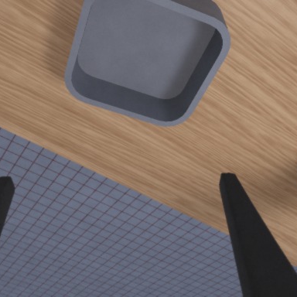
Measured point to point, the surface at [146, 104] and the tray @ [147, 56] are 0.046 meters apart.
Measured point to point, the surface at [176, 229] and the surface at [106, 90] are 1.393 meters apart.
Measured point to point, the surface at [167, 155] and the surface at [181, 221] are 1.238 meters apart.
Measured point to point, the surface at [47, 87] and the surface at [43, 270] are 1.785 meters apart.
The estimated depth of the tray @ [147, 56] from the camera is 0.340 meters.
